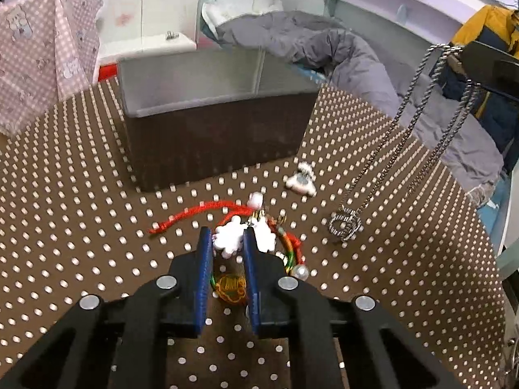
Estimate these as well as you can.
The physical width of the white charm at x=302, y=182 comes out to 2.1 cm.
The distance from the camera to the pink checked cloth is 57.5 cm.
